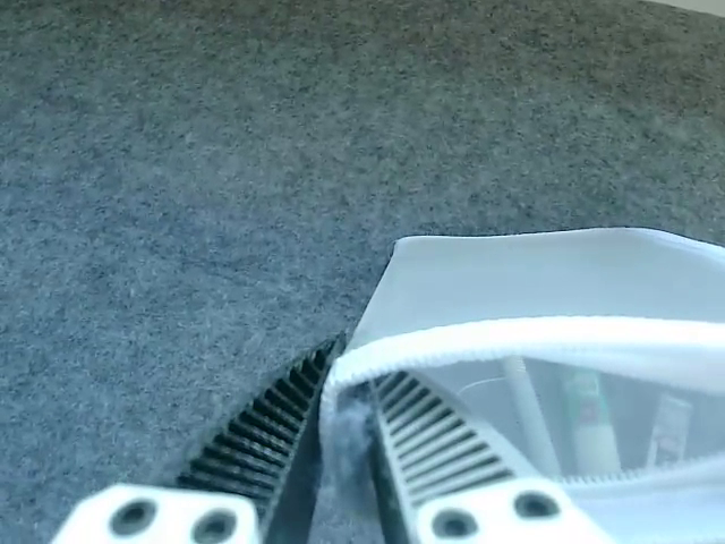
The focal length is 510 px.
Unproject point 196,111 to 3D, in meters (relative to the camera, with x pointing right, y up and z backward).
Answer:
(-0.114, 0.112, -0.359)

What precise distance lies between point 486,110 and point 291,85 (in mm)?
139

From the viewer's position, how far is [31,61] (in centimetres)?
37.5

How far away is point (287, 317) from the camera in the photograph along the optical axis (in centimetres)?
30.4

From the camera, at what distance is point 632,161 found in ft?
1.13

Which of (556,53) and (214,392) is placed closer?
(214,392)

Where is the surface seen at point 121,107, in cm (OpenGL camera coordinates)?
(-16.6, 11.5, -35.9)

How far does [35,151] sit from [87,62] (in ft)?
0.26

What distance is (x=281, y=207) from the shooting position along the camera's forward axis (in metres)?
0.33

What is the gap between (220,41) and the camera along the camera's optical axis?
38.4cm

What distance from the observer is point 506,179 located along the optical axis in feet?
1.12

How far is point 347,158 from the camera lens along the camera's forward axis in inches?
13.60

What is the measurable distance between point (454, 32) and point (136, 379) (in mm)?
326

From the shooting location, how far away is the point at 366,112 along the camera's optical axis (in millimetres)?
359

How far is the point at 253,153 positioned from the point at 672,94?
0.982 ft

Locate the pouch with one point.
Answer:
[544, 307]
